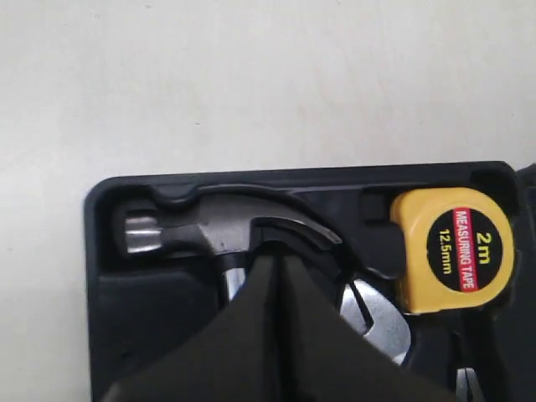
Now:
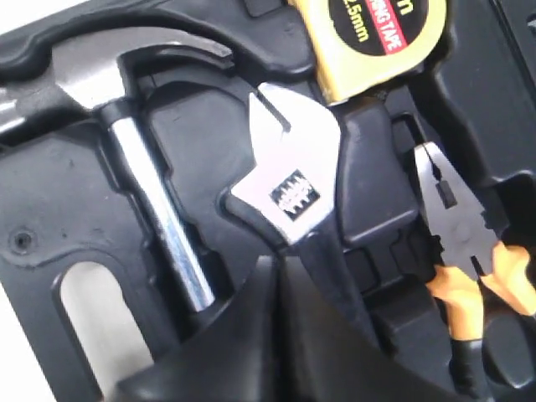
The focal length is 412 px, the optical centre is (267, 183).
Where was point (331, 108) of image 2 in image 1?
[406, 317]
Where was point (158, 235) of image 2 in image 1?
hidden
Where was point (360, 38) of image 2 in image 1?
[444, 271]
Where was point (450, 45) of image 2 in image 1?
[508, 298]
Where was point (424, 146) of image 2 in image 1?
[465, 369]
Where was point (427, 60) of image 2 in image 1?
[488, 304]
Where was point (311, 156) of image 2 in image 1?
hidden
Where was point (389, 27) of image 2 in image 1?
[468, 270]
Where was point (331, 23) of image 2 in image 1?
[425, 251]
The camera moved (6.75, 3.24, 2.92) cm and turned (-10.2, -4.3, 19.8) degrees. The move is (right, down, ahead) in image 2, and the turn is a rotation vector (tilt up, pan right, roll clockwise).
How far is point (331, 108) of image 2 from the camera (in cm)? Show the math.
Match in image 1: (406, 317)
Lens distortion: small
Corrected for the turn = (406, 317) rotated by (10.2, 4.3, -19.8) degrees = (461, 184)
Disparity in x = 461 − 331 = 130 px
Pixels from centre = 461 − 267 = 194 px
Depth = (focal length × move right − pixels from centre × move ahead) ÷ disparity = (412 × 6.75 − 194 × 2.92) ÷ 130 = (2781 − 566.48) ÷ 130 = 2214.52 ÷ 130 = 17.0 cm
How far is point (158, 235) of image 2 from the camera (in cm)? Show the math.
Match in image 1: hidden, so can't triangulate
Depth ≈ 17.0 cm
